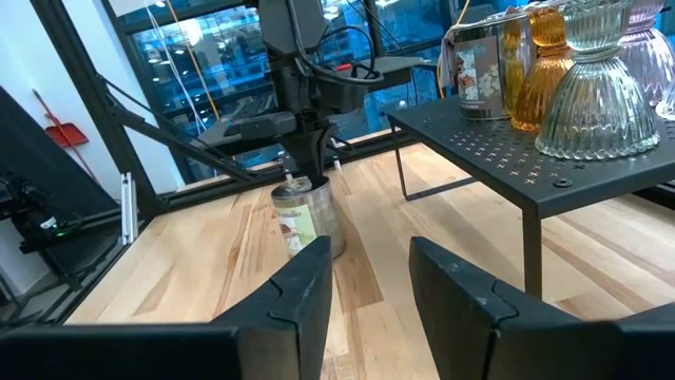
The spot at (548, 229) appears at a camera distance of 37 cm.
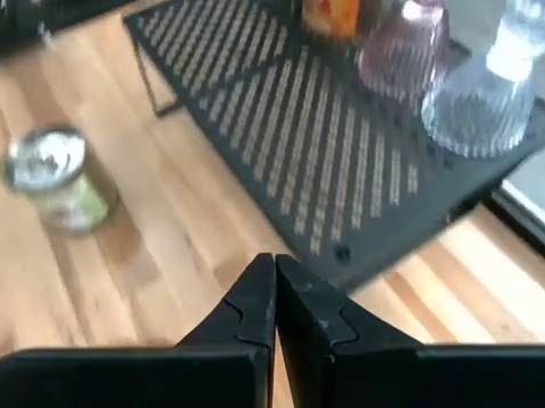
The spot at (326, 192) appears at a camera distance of 24 cm.
